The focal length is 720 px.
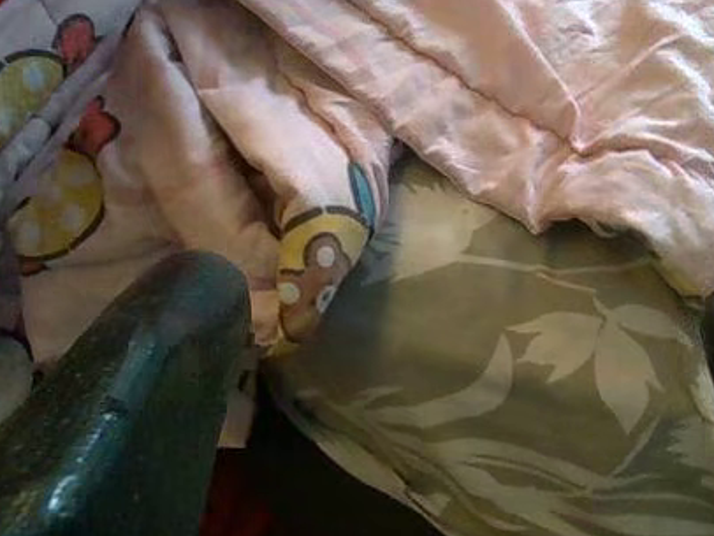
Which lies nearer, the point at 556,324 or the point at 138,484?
the point at 138,484

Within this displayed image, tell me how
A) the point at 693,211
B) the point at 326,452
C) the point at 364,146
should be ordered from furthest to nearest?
the point at 326,452 > the point at 364,146 > the point at 693,211

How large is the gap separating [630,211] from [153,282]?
249mm

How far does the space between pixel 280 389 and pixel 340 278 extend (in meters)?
0.152

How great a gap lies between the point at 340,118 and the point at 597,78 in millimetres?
135

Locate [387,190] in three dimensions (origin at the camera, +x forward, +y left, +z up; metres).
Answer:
(0.346, -0.015, 0.037)

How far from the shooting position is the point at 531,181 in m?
0.339

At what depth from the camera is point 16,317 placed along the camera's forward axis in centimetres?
37.9

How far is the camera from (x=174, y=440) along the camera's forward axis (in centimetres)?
7.7

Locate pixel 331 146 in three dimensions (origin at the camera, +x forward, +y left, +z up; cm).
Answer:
(33.3, 1.2, 5.6)

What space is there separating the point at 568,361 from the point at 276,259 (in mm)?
143

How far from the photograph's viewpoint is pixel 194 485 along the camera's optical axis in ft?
0.276

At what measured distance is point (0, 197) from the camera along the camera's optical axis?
0.377 metres

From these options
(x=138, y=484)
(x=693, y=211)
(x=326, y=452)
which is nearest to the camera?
(x=138, y=484)

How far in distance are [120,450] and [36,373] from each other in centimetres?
35.5

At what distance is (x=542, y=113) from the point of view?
1.167ft

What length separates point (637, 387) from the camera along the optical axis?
31.8 cm

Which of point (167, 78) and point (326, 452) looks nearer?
point (167, 78)

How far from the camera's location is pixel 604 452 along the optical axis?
1.112 ft

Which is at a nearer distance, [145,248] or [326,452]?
[145,248]

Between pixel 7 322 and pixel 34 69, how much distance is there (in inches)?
5.37

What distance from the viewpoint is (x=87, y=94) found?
392mm

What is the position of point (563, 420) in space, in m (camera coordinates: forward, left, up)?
(0.339, -0.100, -0.075)
